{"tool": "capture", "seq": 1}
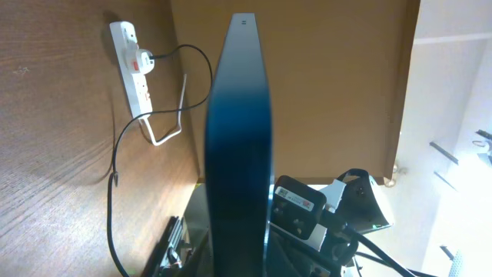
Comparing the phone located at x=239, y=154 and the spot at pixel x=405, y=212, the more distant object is the spot at pixel x=405, y=212.
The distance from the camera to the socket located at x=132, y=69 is 0.52 m.
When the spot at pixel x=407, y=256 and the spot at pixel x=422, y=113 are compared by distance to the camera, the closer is the spot at pixel x=422, y=113.
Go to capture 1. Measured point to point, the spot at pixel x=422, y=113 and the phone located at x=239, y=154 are 2.96 m apart.
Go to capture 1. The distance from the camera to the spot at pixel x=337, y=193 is 0.22 m.
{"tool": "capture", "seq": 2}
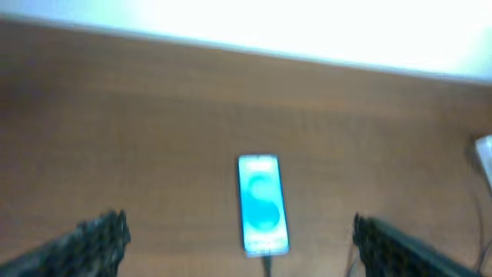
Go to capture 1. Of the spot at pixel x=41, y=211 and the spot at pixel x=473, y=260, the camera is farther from the spot at pixel x=473, y=260.
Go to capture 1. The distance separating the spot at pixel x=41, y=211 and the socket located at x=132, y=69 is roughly 0.31 m.
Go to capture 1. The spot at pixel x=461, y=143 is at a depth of 2.49 m.
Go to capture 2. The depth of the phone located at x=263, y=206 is 0.42 m.
